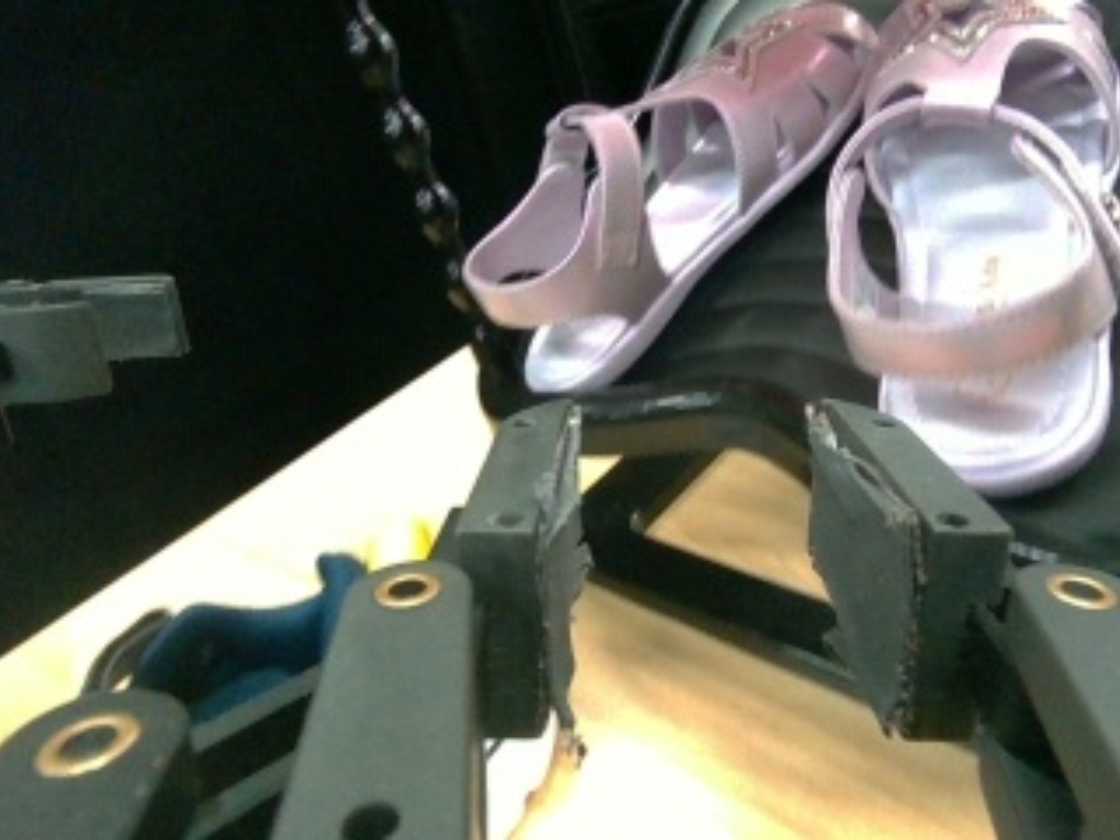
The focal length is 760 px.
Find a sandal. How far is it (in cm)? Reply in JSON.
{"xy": [586, 271], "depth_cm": 24.2}
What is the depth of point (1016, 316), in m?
0.150
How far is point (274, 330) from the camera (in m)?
1.153
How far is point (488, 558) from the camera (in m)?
0.070
